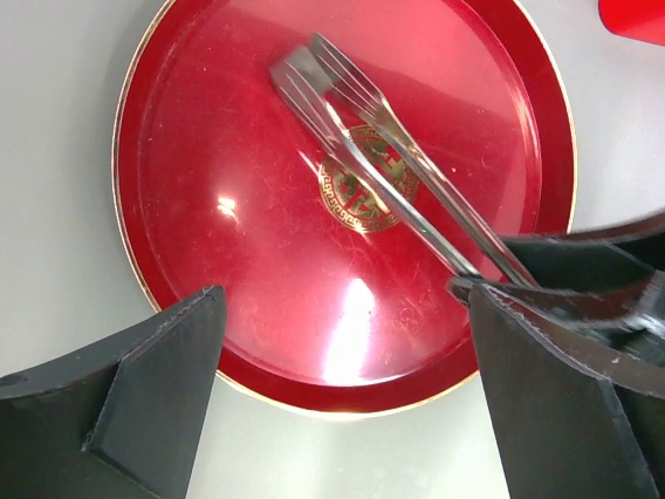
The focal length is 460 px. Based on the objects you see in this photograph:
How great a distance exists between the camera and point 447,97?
1.018ft

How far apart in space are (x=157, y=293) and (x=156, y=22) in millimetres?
142

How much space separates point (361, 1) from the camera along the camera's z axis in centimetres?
28.5

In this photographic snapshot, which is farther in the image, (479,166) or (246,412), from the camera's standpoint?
(479,166)

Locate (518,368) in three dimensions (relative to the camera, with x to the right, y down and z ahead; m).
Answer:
(0.043, 0.027, 0.105)

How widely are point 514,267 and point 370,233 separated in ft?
0.312

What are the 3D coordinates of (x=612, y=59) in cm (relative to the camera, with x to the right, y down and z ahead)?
(22.5, -15.3, 35.4)

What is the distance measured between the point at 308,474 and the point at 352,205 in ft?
0.610

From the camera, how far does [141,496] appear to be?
0.306ft

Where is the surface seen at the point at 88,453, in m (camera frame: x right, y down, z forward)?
(-0.039, 0.033, 0.075)

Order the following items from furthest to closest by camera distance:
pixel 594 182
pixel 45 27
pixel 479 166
pixel 594 182
pixel 479 166
pixel 45 27

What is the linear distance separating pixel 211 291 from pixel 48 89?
18.6 centimetres

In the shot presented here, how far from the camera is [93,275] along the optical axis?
0.262 m

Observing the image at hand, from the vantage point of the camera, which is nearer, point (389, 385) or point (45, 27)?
point (45, 27)

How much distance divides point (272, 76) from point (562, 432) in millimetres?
245

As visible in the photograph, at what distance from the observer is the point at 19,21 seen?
238 millimetres

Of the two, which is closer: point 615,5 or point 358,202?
point 358,202

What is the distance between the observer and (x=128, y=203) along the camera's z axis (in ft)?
0.813

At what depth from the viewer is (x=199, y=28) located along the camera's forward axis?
25.9 cm

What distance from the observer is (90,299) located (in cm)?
26.3

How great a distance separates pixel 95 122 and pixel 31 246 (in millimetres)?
76

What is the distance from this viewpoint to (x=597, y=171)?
1.187ft

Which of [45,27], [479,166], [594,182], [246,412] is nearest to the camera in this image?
[45,27]
